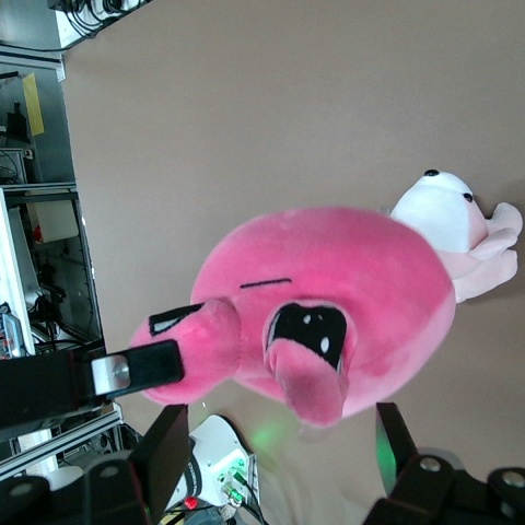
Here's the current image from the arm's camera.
* **wrist-cam fingertip alignment to the plush at [322, 306]:** right: 2 cm and up: 4 cm
* **approach-axis distance from the gripper tips to the plush at [322, 306]:** 2 cm
